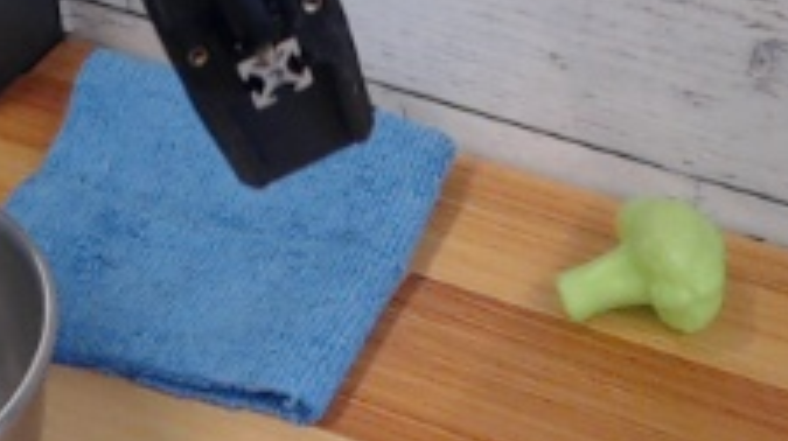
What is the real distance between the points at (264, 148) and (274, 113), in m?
0.008
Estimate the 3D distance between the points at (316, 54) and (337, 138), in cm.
2.9
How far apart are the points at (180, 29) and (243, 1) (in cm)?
1.4
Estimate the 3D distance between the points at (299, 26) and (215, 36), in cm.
1.4
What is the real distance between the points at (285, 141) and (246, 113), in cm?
1.0
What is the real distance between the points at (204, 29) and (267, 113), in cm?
3.1
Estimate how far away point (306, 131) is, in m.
0.370
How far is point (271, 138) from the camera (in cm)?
36.8
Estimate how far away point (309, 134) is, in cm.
37.1
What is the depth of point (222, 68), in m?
0.341
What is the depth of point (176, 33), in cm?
33.3
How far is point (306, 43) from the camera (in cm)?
34.4
